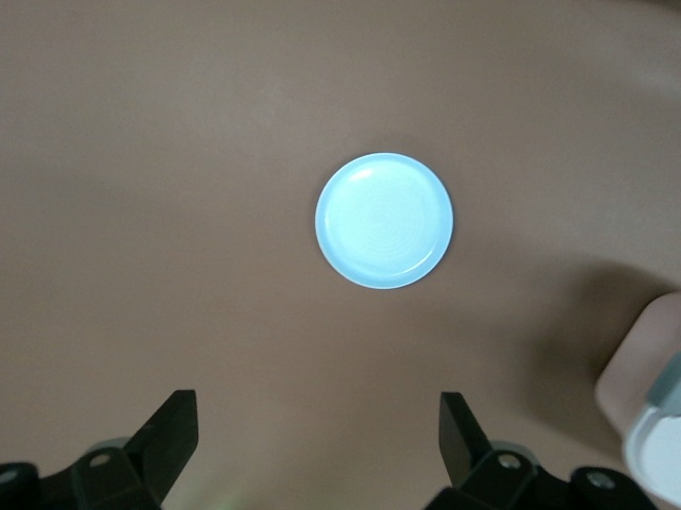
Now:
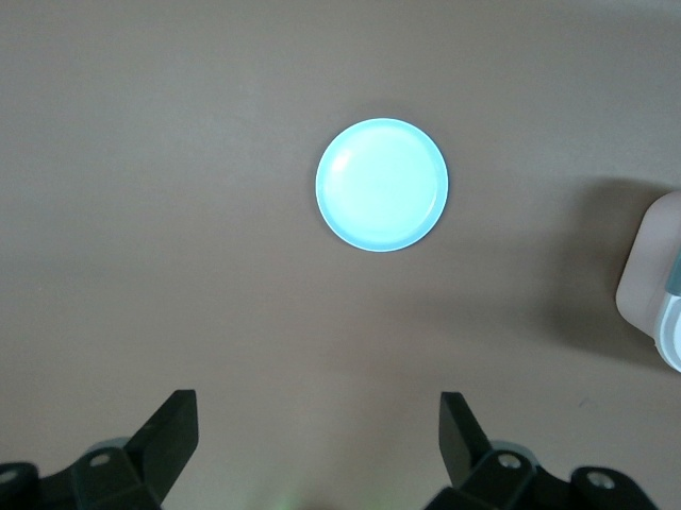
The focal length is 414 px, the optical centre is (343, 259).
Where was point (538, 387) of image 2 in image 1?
hidden
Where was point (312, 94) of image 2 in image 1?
[333, 113]
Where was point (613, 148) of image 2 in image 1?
[627, 232]
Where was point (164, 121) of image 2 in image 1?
[179, 109]
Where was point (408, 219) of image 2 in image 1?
[403, 260]
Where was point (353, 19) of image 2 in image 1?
[390, 46]
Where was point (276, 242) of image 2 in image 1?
[267, 254]
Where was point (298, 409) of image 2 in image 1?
[256, 422]
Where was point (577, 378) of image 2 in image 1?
[540, 453]
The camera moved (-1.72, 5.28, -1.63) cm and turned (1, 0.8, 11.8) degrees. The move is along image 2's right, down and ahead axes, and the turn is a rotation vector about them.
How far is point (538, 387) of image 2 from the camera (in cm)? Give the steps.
In image 1: hidden, so can't triangulate
Depth ≈ 63.0 cm
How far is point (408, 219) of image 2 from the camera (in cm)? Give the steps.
In image 1: (403, 260)
Lens distortion: small
Corrected for the turn = (403, 260) rotated by (-1, -0.8, -11.8) degrees = (397, 255)
Shift in y = 255 - 219 = 36 px
Pixels from centre = 255 - 259 = -4 px
Depth = (focal length × move down - pixels from centre × move ahead) / shift = (414 × 5.28 - (-4) × (-1.63)) / 36 = (2185.92 - 6.52) / 36 = 2179.4 / 36 = 60.5 cm
